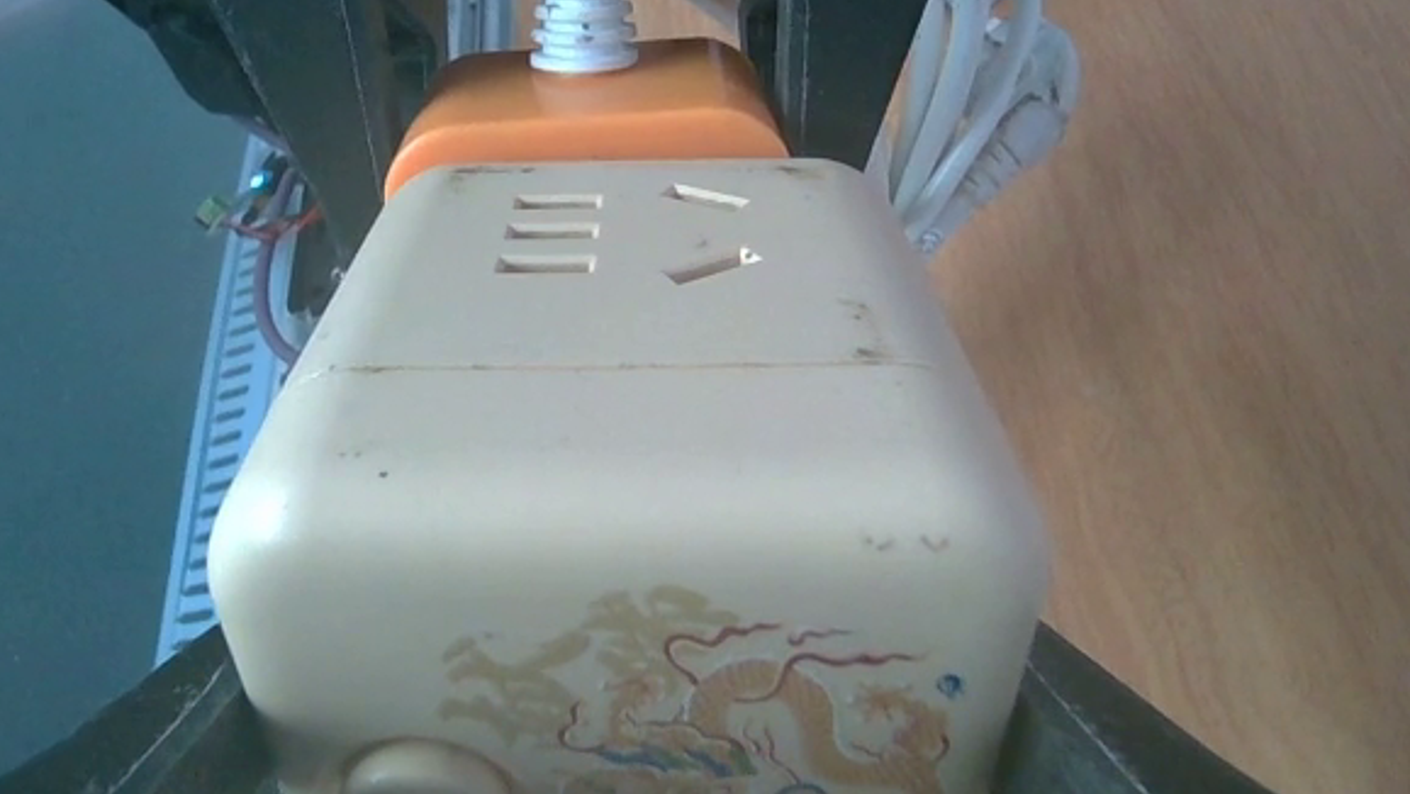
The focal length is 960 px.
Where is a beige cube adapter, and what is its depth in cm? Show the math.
Position in the image: (629, 558)
Edge pixels: (217, 523), (1038, 523)
Apparent size = 1038 − 217 = 821 px
Real size ≈ 5.6 cm
Depth = focal length × real size ÷ apparent size = 960 × 5.6 ÷ 821 = 6.5 cm
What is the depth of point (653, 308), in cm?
8.0
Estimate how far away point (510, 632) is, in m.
0.066
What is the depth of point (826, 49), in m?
0.113
